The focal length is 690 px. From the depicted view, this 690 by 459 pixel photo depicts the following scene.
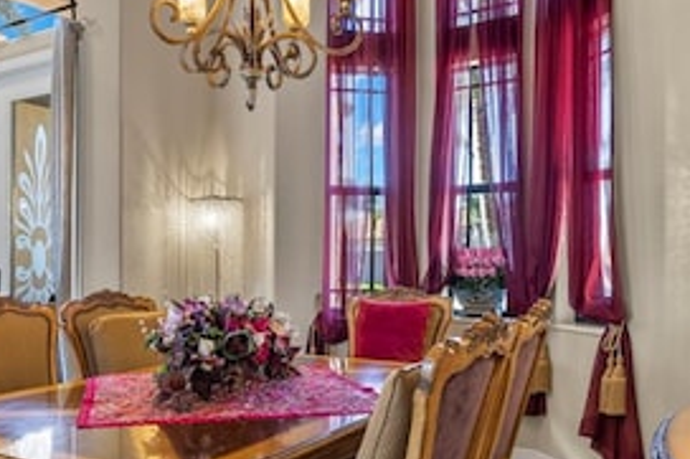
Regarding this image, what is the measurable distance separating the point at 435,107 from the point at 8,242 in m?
2.97

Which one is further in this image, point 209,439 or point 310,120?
point 310,120

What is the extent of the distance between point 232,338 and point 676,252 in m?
2.10

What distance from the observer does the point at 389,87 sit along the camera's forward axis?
14.8ft

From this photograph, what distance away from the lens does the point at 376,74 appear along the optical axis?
4.51 m

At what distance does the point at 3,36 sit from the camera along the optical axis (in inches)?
189

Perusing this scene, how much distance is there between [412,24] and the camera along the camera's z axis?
4.56 metres

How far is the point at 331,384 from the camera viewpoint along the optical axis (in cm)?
242

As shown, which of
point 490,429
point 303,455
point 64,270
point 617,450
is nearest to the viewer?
point 303,455

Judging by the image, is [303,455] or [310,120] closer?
[303,455]

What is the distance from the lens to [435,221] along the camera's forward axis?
14.4 ft

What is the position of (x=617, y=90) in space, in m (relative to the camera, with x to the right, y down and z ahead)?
(1.28, -0.65, 3.65)

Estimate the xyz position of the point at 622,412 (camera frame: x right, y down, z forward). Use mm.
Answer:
(1260, 866, 3376)

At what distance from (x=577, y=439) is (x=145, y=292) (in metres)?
2.59

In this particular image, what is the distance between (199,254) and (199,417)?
8.60 ft

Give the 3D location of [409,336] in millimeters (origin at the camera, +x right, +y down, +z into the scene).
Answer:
(295, 538, 3463)

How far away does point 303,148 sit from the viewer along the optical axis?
4.44 meters

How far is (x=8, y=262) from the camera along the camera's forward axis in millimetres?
4531

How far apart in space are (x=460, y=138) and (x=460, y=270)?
797mm

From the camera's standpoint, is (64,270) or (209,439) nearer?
(209,439)

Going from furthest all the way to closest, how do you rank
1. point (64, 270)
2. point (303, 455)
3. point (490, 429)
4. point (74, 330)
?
point (64, 270) → point (74, 330) → point (490, 429) → point (303, 455)

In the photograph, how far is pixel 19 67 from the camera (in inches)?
179

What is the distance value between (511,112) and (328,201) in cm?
117
